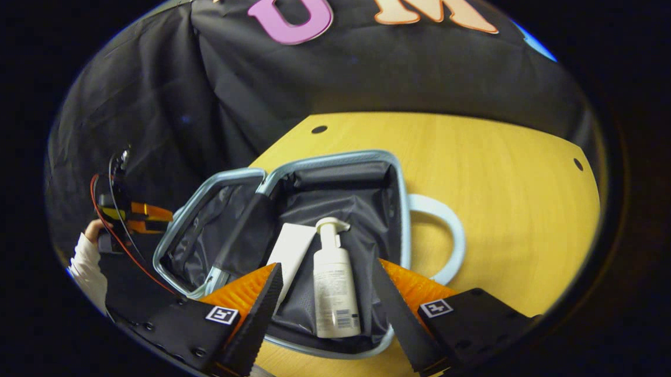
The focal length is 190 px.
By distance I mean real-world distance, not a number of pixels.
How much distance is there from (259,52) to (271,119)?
378 millimetres

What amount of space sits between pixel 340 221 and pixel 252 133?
2.926ft

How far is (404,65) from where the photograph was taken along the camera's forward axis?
0.40 metres

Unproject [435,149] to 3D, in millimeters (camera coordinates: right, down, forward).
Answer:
(234, -100, 382)

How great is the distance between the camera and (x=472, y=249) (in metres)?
0.20

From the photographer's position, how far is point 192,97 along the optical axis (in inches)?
23.89

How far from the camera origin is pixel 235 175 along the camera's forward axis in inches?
15.48

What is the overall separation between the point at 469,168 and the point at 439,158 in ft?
0.24

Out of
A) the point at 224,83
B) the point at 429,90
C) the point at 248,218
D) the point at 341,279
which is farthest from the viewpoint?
the point at 224,83

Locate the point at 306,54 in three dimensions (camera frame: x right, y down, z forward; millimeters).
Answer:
(-87, -508, 465)

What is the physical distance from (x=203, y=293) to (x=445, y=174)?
45.5cm

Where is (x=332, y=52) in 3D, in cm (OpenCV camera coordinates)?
(-0.1, -48.1, 44.0)

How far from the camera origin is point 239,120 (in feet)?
2.80

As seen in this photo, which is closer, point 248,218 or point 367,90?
point 248,218

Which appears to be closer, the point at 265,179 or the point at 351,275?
the point at 351,275

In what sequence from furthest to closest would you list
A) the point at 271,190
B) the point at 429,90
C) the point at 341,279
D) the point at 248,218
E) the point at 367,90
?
the point at 367,90
the point at 429,90
the point at 271,190
the point at 248,218
the point at 341,279

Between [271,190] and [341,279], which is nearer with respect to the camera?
[341,279]

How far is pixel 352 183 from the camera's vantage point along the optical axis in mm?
327

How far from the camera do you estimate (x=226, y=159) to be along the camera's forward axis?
2.994 feet

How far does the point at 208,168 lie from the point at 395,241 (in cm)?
100.4

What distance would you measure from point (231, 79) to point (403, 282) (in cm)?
98.9

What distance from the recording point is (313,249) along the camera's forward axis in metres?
0.27

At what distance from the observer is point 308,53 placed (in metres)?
0.46
